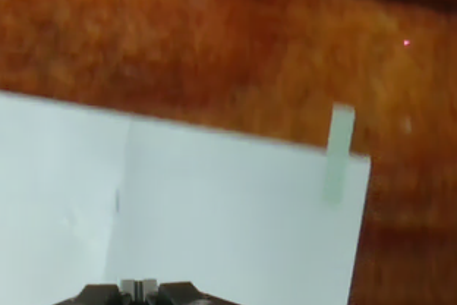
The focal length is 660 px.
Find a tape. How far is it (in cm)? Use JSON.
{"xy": [343, 113], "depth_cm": 40.7}
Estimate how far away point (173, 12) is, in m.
0.41
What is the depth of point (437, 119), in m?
0.41
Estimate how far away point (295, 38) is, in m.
0.41
